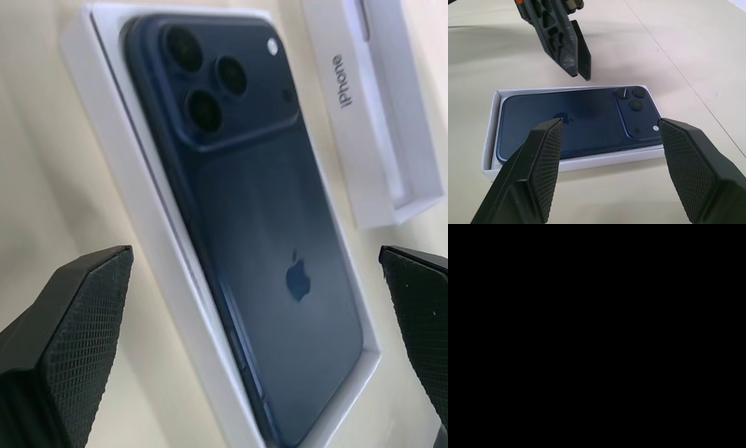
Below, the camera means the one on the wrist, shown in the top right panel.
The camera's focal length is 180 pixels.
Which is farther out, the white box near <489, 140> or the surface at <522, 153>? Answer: Looks like the white box near <489, 140>.
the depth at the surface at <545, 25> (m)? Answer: It's about 0.137 m away.
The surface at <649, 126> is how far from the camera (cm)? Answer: About 17.9 cm from the camera.
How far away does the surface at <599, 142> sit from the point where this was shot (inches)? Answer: It's 6.5 in away.
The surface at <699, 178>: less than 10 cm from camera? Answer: Yes
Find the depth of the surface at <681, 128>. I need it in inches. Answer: I'd estimate 3.1 in.
